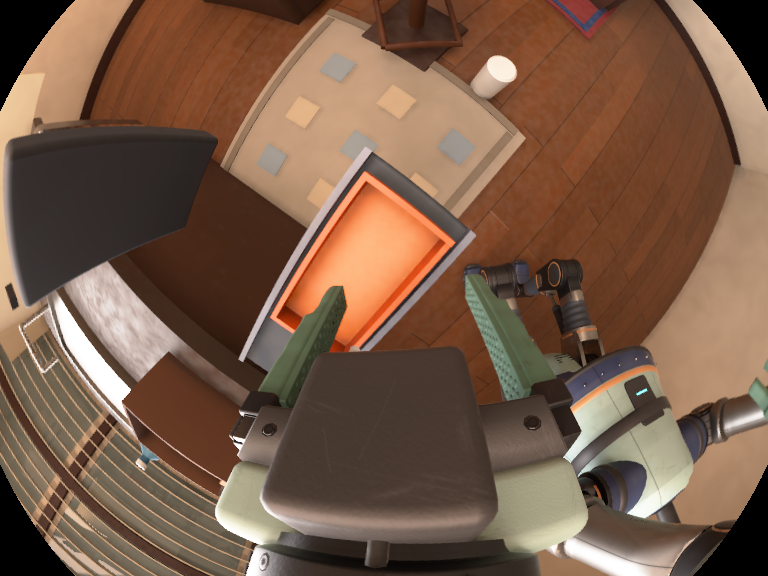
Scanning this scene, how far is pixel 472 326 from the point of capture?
1.355 metres

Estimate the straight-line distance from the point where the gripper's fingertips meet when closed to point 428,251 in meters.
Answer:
0.073

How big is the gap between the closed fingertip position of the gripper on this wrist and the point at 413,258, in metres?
0.070

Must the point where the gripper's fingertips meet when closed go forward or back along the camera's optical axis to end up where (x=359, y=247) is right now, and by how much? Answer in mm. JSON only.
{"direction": "forward", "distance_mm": 61}

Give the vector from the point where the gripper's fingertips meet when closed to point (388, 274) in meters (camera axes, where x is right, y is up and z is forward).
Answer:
(-0.010, 0.015, 0.070)

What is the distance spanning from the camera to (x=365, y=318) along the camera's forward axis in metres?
0.260

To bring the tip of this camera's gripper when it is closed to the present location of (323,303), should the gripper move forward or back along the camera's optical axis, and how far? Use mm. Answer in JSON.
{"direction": "back", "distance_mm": 22}

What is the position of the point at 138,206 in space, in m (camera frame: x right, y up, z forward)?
(-0.218, 0.072, 0.143)

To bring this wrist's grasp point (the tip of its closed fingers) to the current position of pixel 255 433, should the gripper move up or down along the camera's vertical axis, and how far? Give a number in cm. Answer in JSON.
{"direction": "down", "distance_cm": 3.7}

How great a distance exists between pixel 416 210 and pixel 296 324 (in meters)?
0.163

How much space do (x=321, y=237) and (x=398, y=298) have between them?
0.275 ft

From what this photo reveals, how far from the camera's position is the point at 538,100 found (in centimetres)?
83.0

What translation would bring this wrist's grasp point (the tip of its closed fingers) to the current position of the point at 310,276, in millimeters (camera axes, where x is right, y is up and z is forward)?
(-86, 13, 76)

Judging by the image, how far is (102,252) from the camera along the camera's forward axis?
0.394 ft

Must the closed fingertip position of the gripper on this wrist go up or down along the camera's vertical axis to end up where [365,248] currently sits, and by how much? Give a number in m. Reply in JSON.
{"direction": "up", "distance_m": 0.038}

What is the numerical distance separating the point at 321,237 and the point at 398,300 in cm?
8.5

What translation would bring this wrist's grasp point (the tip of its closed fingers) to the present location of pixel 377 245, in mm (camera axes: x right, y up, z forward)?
(-20, 40, 59)

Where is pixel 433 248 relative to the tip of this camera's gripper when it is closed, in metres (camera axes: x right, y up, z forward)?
(0.030, 0.037, 0.051)

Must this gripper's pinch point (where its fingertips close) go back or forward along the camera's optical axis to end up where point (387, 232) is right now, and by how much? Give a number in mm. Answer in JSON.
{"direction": "forward", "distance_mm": 54}

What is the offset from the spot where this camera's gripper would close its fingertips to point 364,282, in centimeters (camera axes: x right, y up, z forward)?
(-3.3, 0.7, 7.5)
